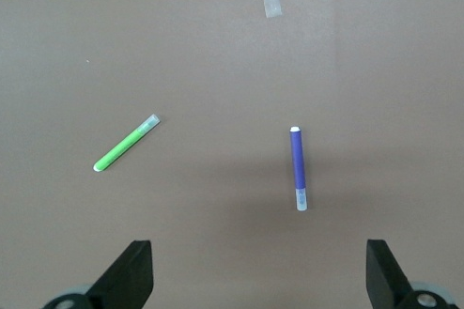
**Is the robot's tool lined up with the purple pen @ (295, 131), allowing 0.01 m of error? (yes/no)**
no

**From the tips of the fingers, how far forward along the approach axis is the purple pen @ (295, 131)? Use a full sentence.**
In the gripper's forward direction, the gap from the tips to the purple pen @ (295, 131) measures 15.6 in.

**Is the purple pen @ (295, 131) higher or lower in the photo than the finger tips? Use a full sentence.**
In the photo, the purple pen @ (295, 131) appears higher than the finger tips.

